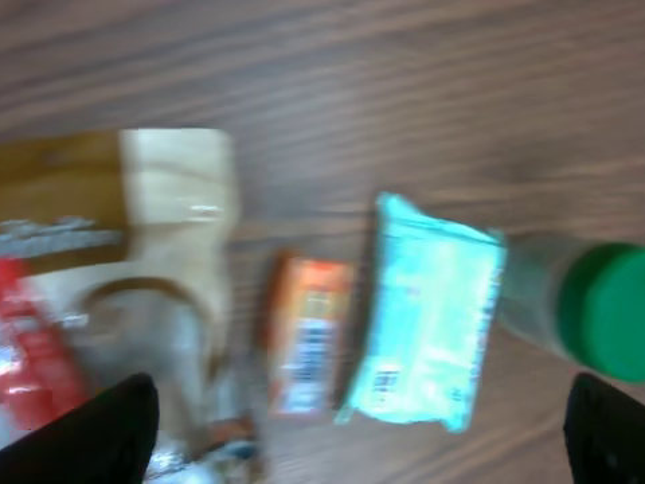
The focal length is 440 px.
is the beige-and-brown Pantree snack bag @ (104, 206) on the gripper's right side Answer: no
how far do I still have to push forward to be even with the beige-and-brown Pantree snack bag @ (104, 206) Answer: 11.3 centimeters
